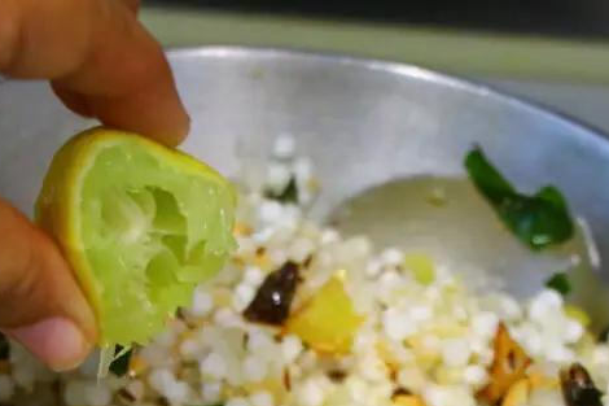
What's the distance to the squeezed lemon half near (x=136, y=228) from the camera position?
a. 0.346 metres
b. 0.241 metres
a.
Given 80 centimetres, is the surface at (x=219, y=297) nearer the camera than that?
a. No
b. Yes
b.
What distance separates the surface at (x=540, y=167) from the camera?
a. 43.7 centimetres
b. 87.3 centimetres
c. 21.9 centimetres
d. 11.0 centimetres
a.
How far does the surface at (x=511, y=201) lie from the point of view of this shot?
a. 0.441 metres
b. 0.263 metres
a.
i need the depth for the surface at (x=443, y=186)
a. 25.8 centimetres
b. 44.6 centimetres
b.
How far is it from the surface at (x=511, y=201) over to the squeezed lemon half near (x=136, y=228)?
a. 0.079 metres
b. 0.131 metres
b.
